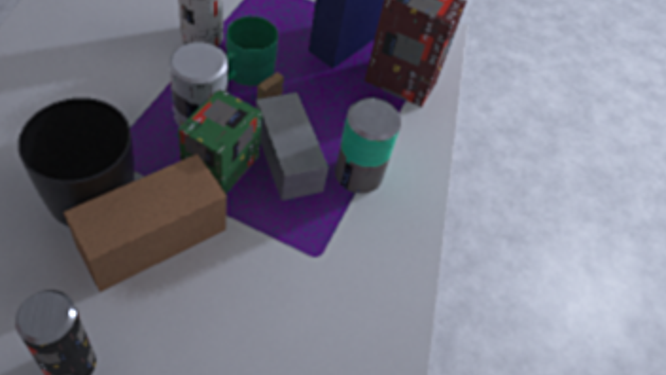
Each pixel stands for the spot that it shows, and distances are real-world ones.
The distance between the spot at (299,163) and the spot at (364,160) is 8.1 cm.
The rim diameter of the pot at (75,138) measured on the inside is 12.0 cm.
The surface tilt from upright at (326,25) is 0 deg.
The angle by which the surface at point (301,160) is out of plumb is 89 deg.
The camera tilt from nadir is 36 deg.
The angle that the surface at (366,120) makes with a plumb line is 89 deg.
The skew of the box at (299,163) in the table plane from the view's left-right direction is 70 deg.
